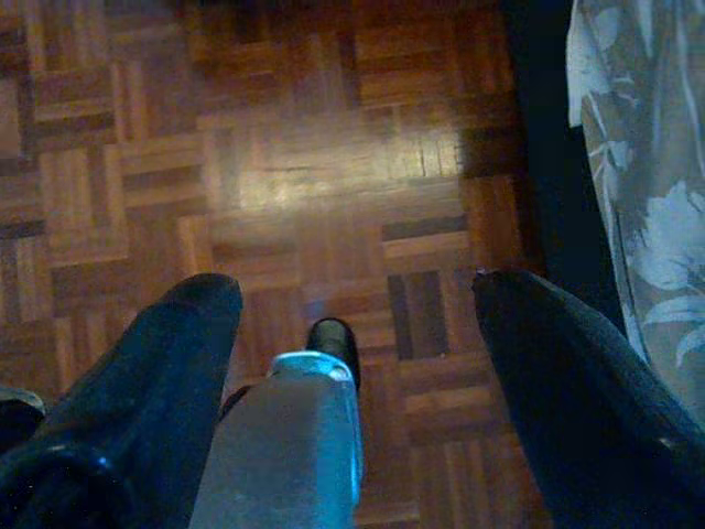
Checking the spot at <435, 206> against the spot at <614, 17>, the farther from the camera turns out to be the spot at <435, 206>.
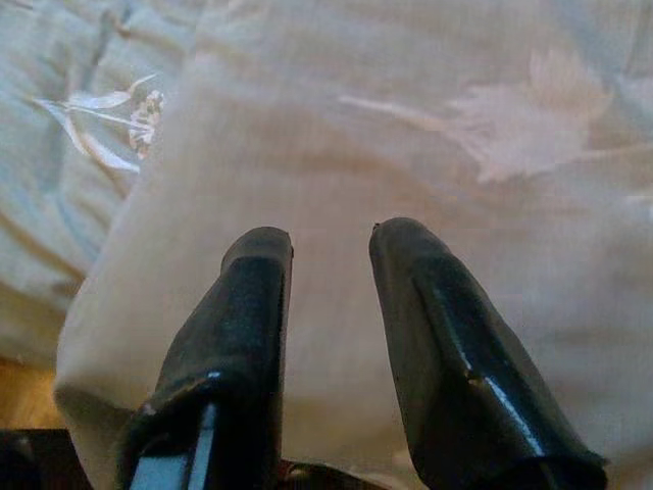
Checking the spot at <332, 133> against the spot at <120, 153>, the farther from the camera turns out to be the spot at <120, 153>.
